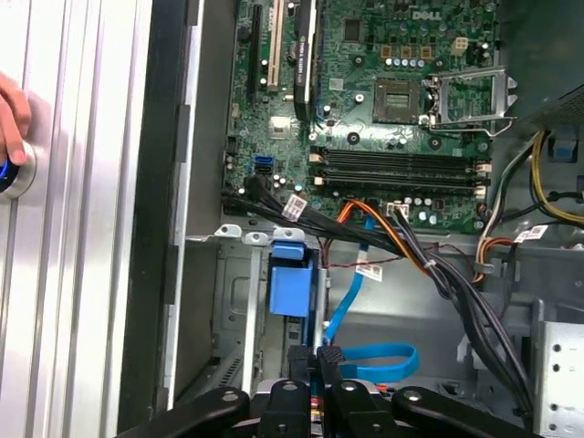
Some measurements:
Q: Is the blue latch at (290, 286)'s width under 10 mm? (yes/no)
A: no
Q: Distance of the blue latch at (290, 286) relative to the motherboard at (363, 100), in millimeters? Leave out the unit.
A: 218
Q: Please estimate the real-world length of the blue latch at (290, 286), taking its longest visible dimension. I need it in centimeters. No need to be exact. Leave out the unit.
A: 4
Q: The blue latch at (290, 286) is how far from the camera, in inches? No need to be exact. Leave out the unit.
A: 8
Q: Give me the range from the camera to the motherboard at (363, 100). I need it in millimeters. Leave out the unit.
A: 340
